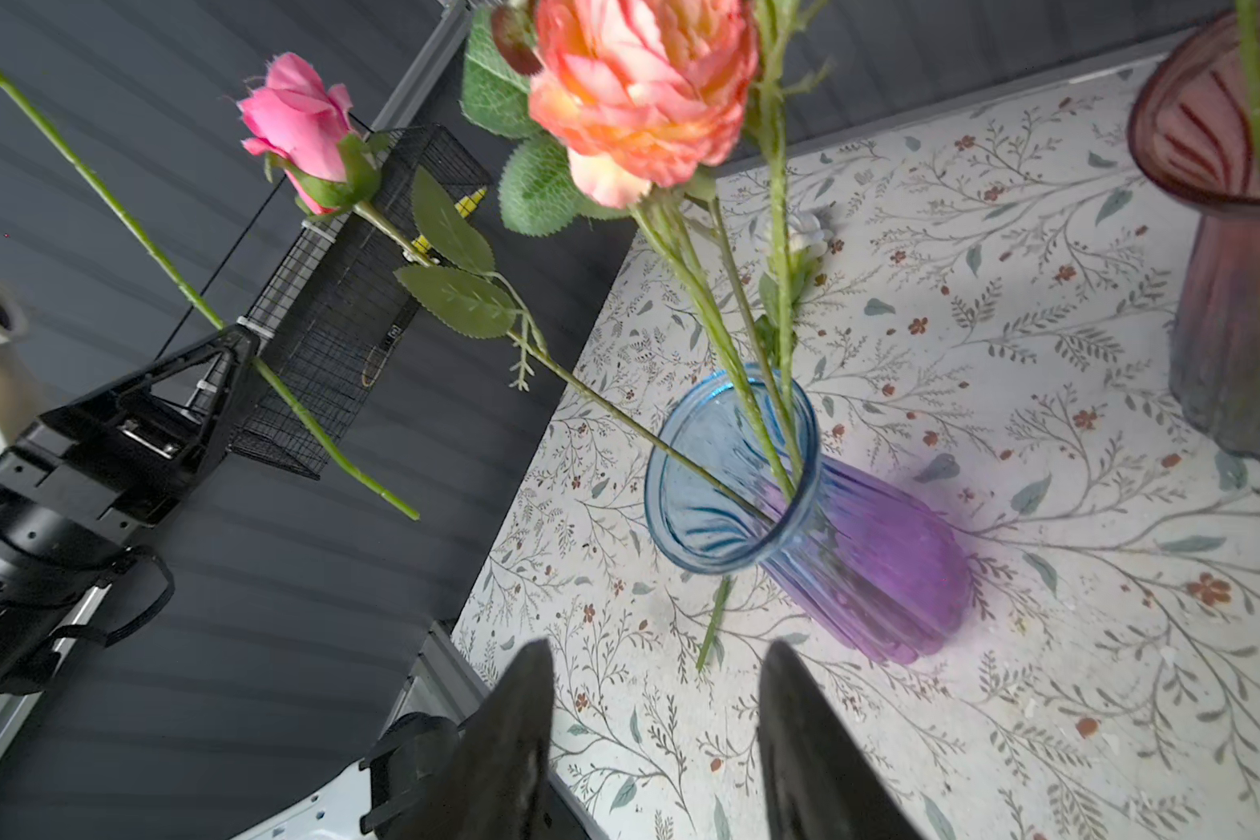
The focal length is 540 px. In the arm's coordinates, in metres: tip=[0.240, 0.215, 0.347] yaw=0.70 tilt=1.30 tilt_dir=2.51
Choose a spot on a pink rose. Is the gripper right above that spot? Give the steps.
Pink rose: at (648, 43)
Spot straight below the gripper: (1060, 812)
Error right in the image ≈ 0.035 m, after correcting for the viewing angle (in raw pixels, the point is left of the landing spot)
Error up in the image ≈ 0.125 m
Image right, in the arm's axes = (cos(yaw), sin(yaw)) = (cos(0.70), sin(0.70)) = (0.765, 0.644)
Image up, in the arm's axes = (-sin(yaw), cos(yaw)) = (-0.644, 0.765)
Move = error right × image right + error up × image up = 0.035 × (0.765, 0.644) + 0.125 × (-0.644, 0.765) = (-0.054, 0.118) m
Target = tip + move = (0.240, 0.215) + (-0.054, 0.118) = (0.186, 0.333) m
Distance to move = √((-0.054)² + 0.118²) = 0.130 m
Lined up (within 0.02 m)? 0.130 ≥ 0.02, so no
